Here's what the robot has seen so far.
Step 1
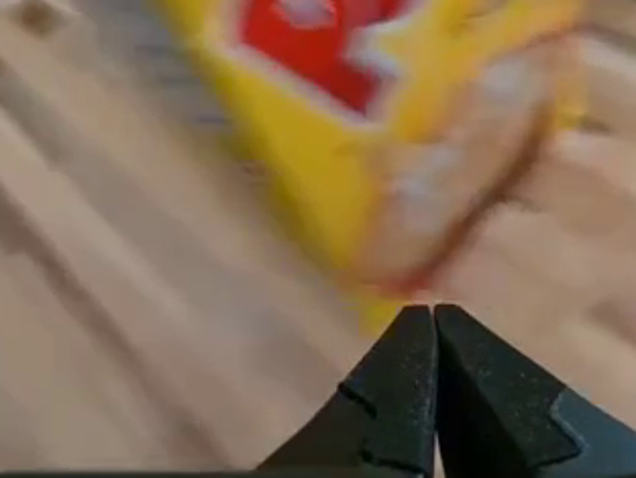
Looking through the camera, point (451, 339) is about 0.09 meters away.
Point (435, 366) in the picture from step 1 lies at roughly 0.08 meters from the camera.
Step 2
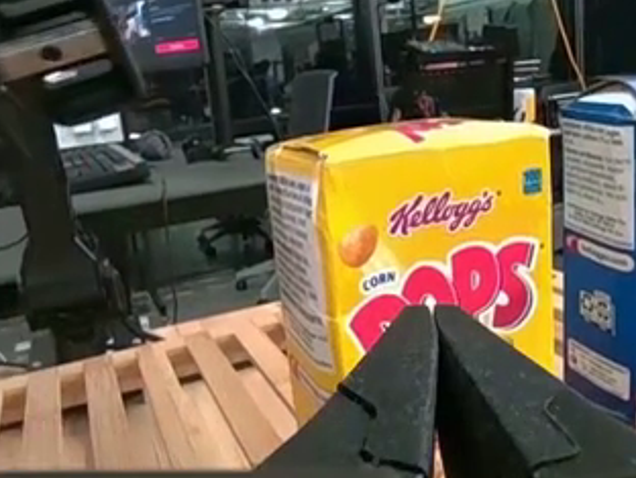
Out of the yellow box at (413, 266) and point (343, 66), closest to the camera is the yellow box at (413, 266).
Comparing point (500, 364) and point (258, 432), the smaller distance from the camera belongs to point (500, 364).
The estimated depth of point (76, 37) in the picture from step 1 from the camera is 0.24 meters.
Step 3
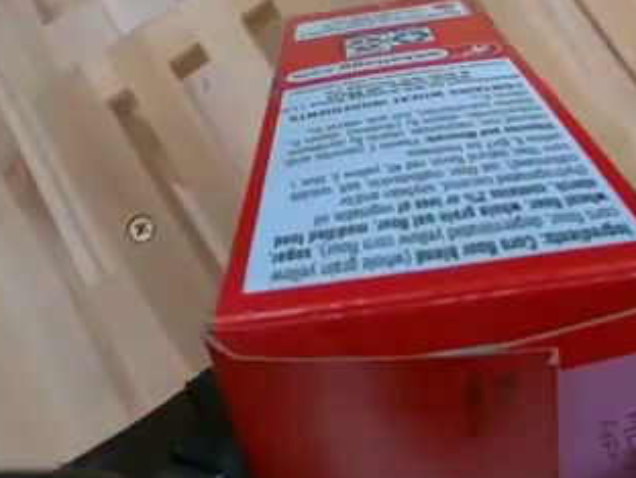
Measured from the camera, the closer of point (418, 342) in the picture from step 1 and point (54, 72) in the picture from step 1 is point (418, 342) in the picture from step 1.
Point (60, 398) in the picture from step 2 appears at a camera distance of 0.34 meters.
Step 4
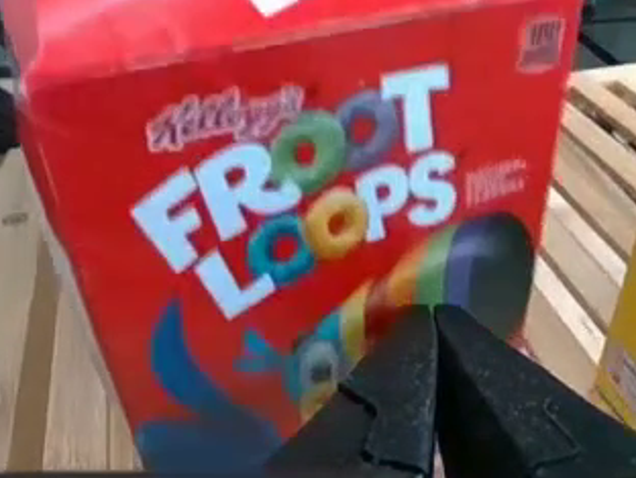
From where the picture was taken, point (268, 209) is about 0.09 meters away.
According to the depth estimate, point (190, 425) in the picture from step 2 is 0.30 meters from the camera.
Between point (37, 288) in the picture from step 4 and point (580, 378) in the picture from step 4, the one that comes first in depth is point (580, 378) in the picture from step 4.
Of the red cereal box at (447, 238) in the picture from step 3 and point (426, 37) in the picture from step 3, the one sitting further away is point (426, 37) in the picture from step 3.
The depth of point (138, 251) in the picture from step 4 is 0.09 meters.
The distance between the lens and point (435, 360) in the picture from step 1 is 0.08 meters.
